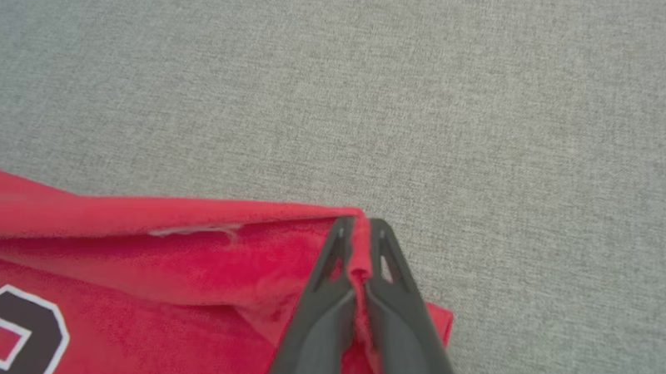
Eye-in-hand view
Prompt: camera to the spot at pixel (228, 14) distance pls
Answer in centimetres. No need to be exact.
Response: 23 cm

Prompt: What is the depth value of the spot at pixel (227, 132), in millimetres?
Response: 197 mm

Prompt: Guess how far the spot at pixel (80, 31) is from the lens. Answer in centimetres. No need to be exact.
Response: 25 cm

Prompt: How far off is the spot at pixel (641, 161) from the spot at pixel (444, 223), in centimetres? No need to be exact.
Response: 9 cm

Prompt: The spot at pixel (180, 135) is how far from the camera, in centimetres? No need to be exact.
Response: 20 cm

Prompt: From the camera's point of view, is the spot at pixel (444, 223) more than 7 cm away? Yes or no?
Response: yes

